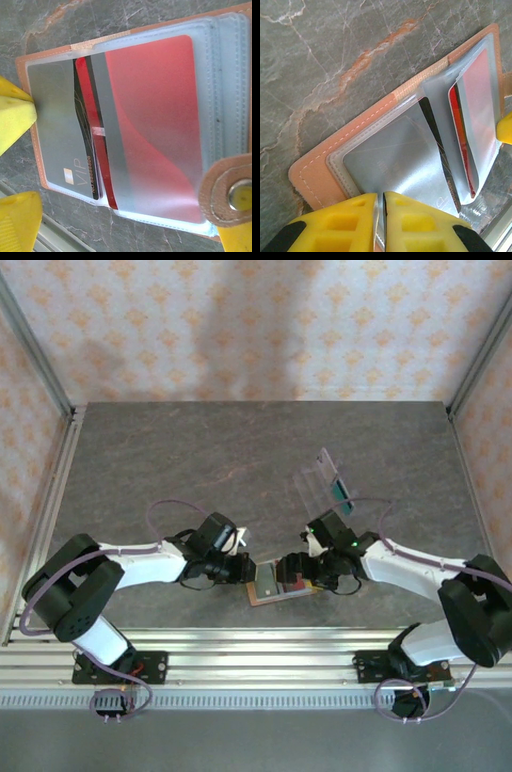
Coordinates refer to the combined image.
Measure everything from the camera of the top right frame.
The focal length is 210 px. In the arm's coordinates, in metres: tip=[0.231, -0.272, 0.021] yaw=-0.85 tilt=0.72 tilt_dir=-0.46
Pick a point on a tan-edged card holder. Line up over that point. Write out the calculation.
Tan-edged card holder: pixel (317, 175)
Where the gripper would land: (363, 193)
Offset right in the picture: about -0.024 m
Offset up in the picture: about 0.017 m
Picture right, in the arm's axes = (cos(yaw), sin(yaw)) = (cos(-0.85), sin(-0.85)) = (0.660, -0.751)
Picture up, in the arm's axes = (-sin(yaw), cos(yaw)) = (0.751, 0.660)
Move = offset right * picture right + offset up * picture up = -0.024 * (0.660, -0.751) + 0.017 * (0.751, 0.660) = (-0.003, 0.029) m
Goal = tip + move = (0.231, -0.272) + (-0.003, 0.029) = (0.228, -0.243) m
Length of the move = sqrt((-0.003)^2 + 0.029^2) = 0.029 m
Already lined up (within 0.02 m)? 0.029 >= 0.02, so no
